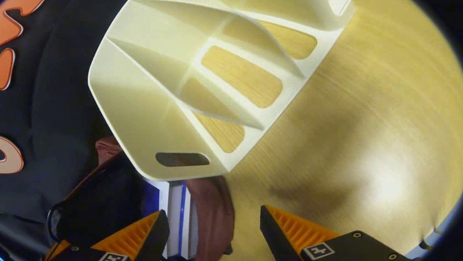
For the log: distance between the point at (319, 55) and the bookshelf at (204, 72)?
It's about 201mm.
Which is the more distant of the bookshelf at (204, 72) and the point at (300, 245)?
Probably the bookshelf at (204, 72).
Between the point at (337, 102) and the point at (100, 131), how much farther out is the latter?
About 303mm.
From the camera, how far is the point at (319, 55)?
Close to 197mm.
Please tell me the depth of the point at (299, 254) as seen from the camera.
It's 71mm away.
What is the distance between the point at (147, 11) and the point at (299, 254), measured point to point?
~354mm
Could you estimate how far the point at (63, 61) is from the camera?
The point at (63, 61) sits about 267mm away.
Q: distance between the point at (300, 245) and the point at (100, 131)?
About 640mm, straight-line.
